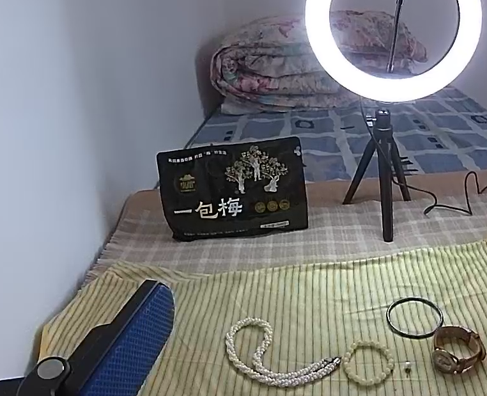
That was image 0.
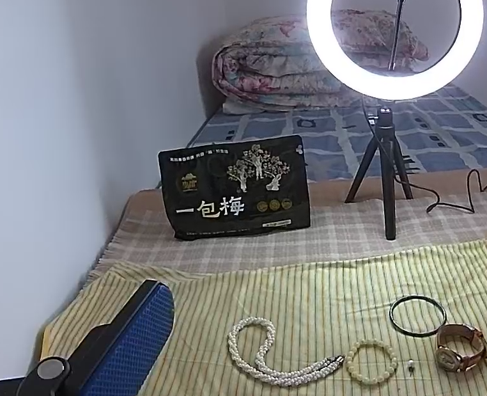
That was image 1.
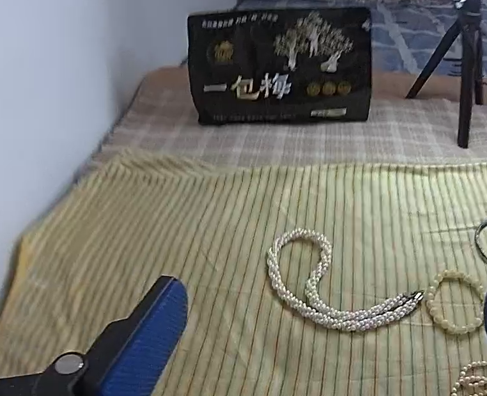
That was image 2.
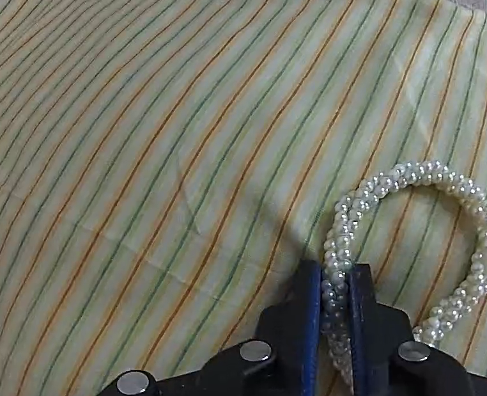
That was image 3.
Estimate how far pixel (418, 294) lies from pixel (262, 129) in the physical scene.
The 3D distance between pixel (262, 129) and pixel (418, 294) comes to 7.7cm.

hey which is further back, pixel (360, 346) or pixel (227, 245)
As for pixel (360, 346) and pixel (227, 245), the farther away is pixel (227, 245).

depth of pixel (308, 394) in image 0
The depth of pixel (308, 394) in image 0 is 36.4cm.

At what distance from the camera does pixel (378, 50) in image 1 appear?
The range from the camera to pixel (378, 50) in image 1 is 117.1cm.

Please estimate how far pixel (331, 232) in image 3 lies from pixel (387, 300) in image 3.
The real-world distance between pixel (331, 232) in image 3 and pixel (387, 300) in image 3 is approximately 2.7cm.

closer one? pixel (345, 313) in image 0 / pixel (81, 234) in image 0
Comparing how far pixel (345, 313) in image 0 and pixel (81, 234) in image 0 are from the camera, the nearer is pixel (345, 313) in image 0.

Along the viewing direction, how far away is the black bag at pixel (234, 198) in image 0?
The estimated depth of the black bag at pixel (234, 198) in image 0 from the camera is 63.4cm.

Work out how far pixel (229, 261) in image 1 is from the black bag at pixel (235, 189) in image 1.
The real-world distance between pixel (229, 261) in image 1 and the black bag at pixel (235, 189) in image 1 is approximately 11.8cm.

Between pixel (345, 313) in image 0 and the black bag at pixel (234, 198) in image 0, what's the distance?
Measured point to point, pixel (345, 313) in image 0 and the black bag at pixel (234, 198) in image 0 are 26.3cm apart.

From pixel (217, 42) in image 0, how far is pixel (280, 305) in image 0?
Pixel (217, 42) in image 0 and pixel (280, 305) in image 0 sit about 133.4cm from each other.

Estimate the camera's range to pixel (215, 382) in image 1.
Relative to the camera, pixel (215, 382) in image 1 sits at a depth of 39.2cm.

